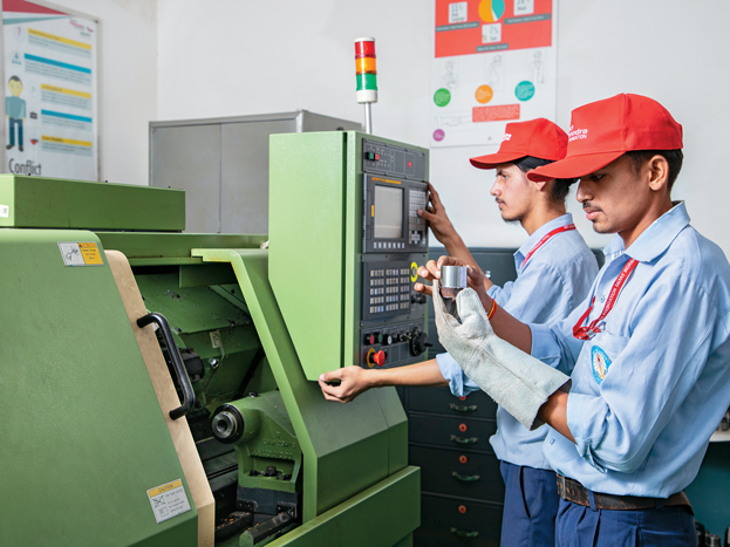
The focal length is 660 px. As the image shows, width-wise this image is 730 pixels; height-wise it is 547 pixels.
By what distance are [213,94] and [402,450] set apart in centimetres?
280

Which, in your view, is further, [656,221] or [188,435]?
[188,435]

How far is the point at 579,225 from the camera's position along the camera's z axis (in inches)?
126

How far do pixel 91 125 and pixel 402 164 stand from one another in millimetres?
2533

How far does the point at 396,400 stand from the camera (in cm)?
207

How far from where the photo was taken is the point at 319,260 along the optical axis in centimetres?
166

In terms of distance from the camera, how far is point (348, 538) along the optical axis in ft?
5.71

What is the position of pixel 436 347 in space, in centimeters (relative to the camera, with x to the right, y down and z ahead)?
(33, 34, 300)

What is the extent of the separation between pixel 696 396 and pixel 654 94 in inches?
93.4

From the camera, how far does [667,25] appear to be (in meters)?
3.01

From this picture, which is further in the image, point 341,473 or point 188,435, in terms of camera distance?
point 341,473

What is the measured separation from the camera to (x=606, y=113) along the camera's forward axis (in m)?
1.14

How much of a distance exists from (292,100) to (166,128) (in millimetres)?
798

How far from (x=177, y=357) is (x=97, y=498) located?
1.12 ft

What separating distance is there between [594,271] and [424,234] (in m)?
0.49

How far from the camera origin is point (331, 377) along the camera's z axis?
5.47 feet

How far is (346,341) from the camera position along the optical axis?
1654 mm

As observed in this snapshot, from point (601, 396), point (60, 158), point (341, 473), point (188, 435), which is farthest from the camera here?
point (60, 158)

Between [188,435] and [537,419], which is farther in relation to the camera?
[188,435]

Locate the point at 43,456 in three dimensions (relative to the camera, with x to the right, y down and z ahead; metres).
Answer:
(-0.53, 0.30, 1.09)

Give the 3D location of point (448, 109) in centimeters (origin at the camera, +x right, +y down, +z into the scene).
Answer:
(44, -87, 346)

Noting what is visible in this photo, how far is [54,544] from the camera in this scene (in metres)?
1.05

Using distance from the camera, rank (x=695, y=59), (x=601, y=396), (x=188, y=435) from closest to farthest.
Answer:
(x=601, y=396) < (x=188, y=435) < (x=695, y=59)
